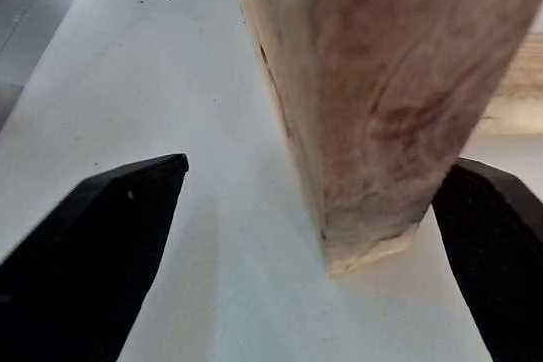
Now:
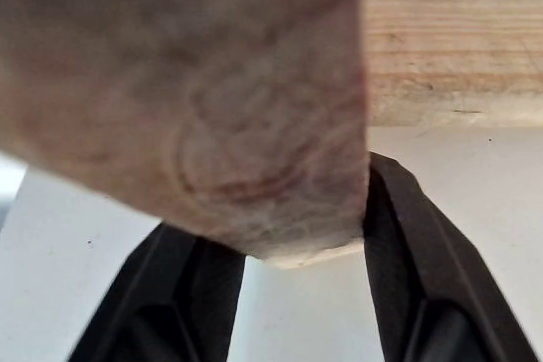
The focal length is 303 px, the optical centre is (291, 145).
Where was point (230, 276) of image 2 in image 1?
on the gripper
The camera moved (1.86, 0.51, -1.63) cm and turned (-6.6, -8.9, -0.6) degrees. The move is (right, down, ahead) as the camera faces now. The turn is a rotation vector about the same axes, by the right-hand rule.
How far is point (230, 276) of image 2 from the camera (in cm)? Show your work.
Match in image 1: it moves with the camera, so can't triangulate
Estimated depth ≈ 7.2 cm
